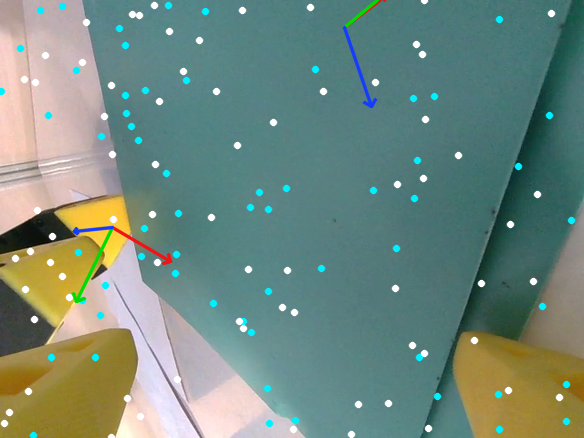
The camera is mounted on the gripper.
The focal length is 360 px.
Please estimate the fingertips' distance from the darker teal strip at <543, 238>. 6.4 centimetres
